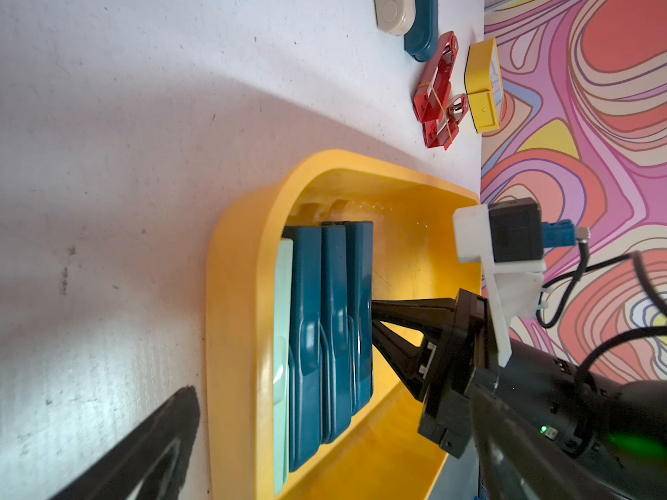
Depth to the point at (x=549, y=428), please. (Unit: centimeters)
16.9 centimeters
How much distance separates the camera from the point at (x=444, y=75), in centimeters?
36.8 centimeters
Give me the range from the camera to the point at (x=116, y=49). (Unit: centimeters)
11.5 centimeters
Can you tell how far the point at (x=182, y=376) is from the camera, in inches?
5.7 inches
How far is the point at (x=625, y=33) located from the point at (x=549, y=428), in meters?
0.751 meters
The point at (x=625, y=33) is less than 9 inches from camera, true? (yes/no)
no
